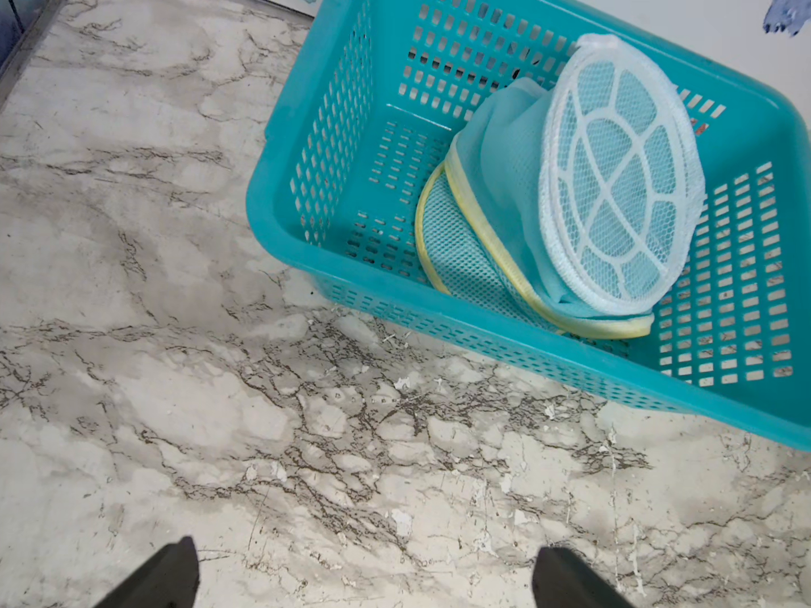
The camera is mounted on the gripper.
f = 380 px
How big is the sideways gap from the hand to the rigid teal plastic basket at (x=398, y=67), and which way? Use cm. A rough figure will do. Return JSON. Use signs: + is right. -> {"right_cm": 3}
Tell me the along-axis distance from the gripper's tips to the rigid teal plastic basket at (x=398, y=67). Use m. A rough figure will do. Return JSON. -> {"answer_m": 0.32}
